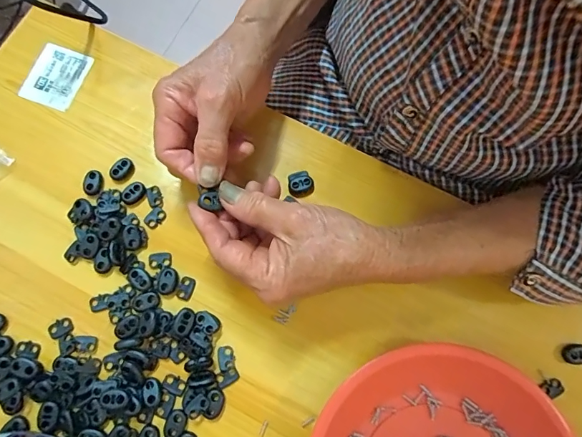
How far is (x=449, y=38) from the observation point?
0.899 feet

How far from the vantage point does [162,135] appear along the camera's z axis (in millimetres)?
292

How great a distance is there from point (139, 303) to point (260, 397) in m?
0.12

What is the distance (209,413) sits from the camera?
0.991 feet

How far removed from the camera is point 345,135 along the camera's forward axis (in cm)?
39.6

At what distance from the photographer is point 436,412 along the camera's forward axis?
31.3 centimetres

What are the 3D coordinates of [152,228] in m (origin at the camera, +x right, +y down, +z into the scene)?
(-0.118, 0.008, 0.337)

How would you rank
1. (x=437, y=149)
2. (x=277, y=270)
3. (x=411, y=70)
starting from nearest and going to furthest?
(x=277, y=270)
(x=411, y=70)
(x=437, y=149)

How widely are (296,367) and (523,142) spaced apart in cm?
22.9

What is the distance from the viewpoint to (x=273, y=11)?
0.32 metres

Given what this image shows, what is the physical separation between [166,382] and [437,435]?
8.22 inches

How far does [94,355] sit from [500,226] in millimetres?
317

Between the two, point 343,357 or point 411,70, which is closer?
point 411,70

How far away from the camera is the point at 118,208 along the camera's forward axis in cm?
33.4

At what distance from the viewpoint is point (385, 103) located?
0.32m

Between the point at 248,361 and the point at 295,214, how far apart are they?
132mm

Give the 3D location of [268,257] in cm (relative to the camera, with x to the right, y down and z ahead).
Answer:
(-1.5, 2.5, 26.2)

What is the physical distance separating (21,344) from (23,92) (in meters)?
0.22

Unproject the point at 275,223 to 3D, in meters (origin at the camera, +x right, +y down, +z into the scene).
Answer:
(-0.011, 0.004, 0.268)

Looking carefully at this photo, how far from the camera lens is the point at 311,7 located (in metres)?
0.35

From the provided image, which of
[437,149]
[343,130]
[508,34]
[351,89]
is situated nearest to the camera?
[508,34]

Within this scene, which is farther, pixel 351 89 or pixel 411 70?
pixel 351 89

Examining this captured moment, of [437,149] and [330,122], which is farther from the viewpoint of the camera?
[330,122]
